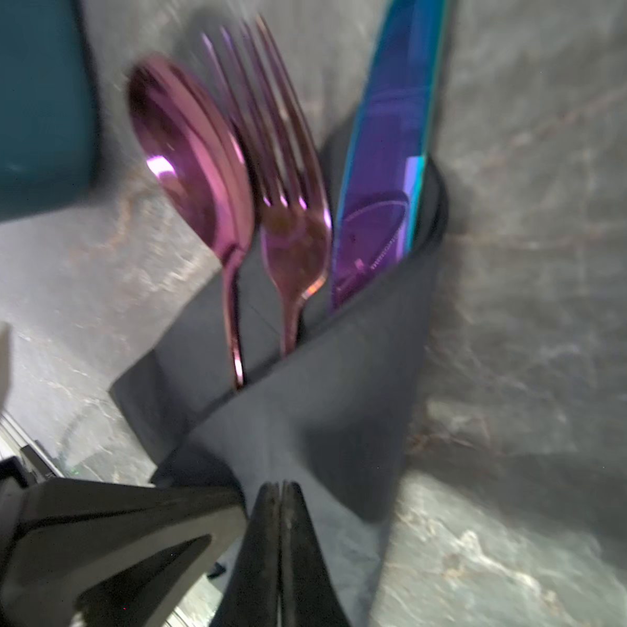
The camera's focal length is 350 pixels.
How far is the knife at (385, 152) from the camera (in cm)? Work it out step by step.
Physical span ≈ 1.6 cm
Edges: (349, 147), (425, 159)
Apparent span = √((425 - 349)² + (159 - 147)²) = 77 px
Distance = focal length · physical span / apparent span = 350 · 1.6 / 77 = 7.3 cm
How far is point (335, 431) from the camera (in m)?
0.105
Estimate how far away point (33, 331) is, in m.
0.288
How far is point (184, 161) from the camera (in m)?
0.099
